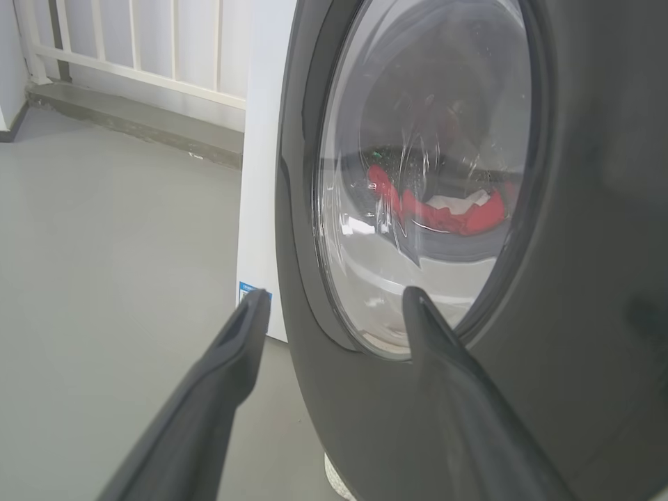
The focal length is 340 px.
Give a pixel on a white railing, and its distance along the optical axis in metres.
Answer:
[154,42], 1.160 metres

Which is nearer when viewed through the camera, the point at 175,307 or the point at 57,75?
the point at 175,307

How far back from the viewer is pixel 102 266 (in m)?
0.784

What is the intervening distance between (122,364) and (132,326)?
0.295 ft

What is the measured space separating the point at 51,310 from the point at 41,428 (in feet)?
0.845

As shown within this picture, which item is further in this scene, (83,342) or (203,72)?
(203,72)

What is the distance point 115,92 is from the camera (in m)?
1.343

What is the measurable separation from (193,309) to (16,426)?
32.9 cm

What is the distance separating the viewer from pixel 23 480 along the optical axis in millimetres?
425

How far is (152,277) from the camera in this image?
78.2cm

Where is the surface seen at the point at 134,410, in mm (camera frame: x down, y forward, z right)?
(252, 528, -313)

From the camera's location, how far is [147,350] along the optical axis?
0.624 m

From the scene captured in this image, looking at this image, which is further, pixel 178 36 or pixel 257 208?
pixel 178 36

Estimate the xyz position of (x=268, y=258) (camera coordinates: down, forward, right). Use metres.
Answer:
(0.015, 0.576, -0.109)

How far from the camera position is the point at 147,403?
0.540 metres

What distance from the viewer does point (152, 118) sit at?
1.270 metres

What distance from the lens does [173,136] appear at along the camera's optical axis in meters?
1.212

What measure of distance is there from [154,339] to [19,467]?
0.258 metres
